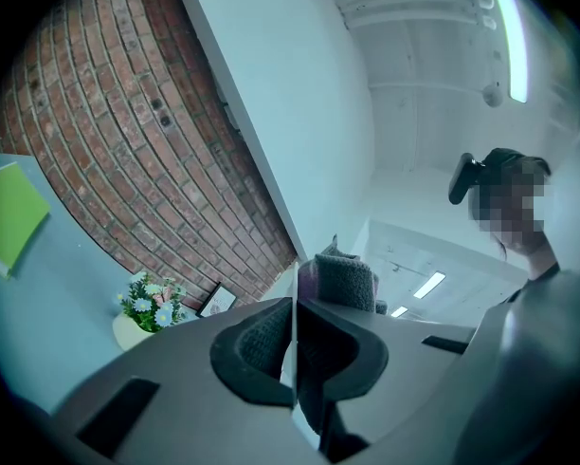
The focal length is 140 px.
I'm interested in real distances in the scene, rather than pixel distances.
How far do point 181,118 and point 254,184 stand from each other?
0.42 meters

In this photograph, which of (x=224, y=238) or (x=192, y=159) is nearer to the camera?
(x=192, y=159)

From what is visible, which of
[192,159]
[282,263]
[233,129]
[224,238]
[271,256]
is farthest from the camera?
[282,263]

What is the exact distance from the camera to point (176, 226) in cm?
46.8

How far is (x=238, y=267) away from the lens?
0.75 meters

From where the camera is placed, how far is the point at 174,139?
364mm

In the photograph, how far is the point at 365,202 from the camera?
1.45 m

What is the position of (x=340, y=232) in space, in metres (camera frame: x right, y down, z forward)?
(0.418, -0.003, 1.143)

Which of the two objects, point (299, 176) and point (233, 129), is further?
point (299, 176)

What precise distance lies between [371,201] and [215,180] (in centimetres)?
150.9

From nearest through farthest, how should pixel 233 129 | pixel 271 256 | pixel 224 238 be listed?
pixel 233 129 < pixel 224 238 < pixel 271 256

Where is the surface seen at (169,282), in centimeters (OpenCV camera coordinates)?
(-30.2, 12.7, 28.9)

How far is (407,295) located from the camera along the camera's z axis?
10.675 ft

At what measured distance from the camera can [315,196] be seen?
2.766 ft

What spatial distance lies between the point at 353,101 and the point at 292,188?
1.03 metres

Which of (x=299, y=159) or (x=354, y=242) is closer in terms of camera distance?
(x=299, y=159)

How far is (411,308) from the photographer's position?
11.497 feet

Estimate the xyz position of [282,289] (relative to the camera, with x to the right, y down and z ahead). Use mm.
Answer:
(-51, 408, 980)

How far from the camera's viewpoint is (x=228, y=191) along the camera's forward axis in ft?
1.93

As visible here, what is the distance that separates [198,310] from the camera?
1.937 ft

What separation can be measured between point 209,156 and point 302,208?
52.0cm

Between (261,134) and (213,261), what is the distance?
58.9 cm

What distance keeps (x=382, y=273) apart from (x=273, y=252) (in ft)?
11.78
